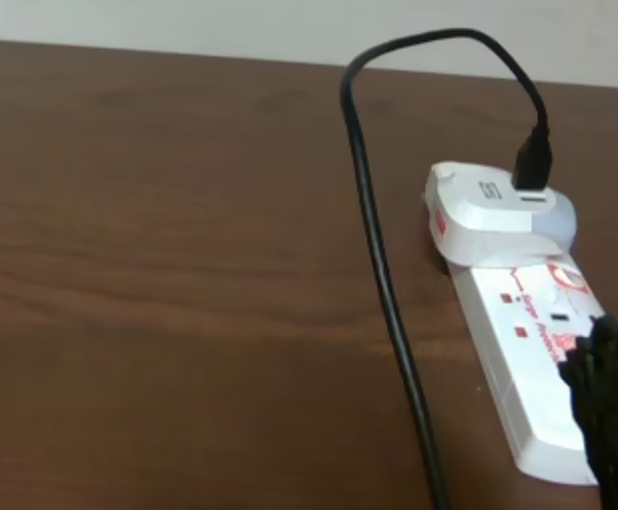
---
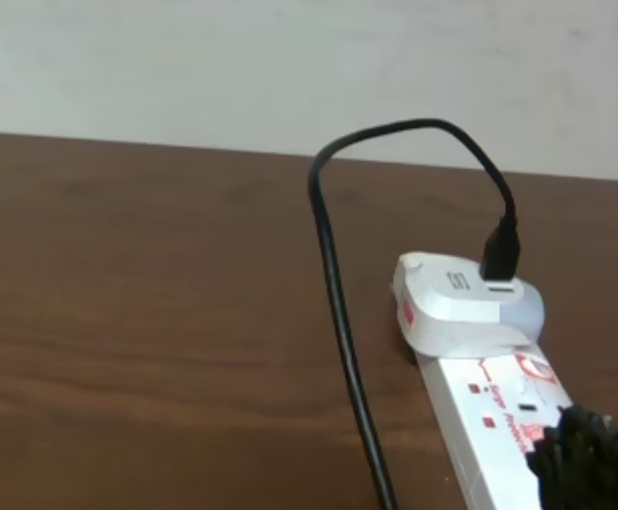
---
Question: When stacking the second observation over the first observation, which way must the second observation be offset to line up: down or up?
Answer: up

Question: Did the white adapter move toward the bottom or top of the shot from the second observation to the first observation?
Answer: top

